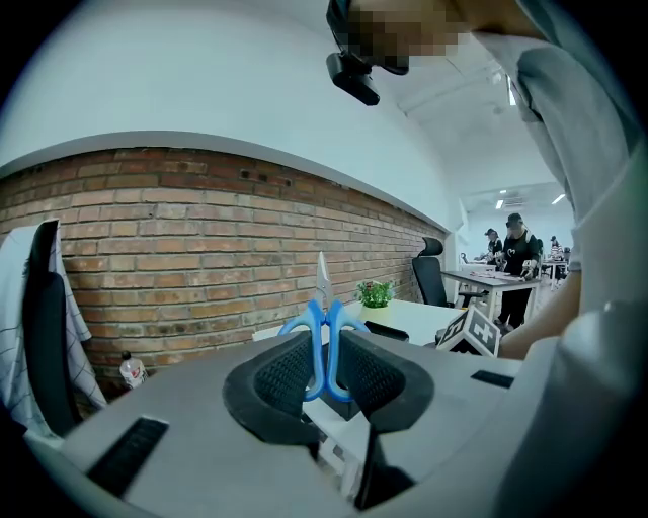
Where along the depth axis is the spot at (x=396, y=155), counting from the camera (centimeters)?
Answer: 106.5 cm.
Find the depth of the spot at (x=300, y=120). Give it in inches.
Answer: 21.4 in.
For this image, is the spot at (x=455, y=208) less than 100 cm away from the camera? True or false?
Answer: False
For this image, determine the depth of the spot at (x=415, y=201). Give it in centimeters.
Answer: 121.7 cm or so.
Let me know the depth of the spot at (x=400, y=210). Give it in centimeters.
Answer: The camera is 132.8 cm from the spot at (x=400, y=210).
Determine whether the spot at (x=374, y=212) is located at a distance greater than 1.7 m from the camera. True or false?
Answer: False
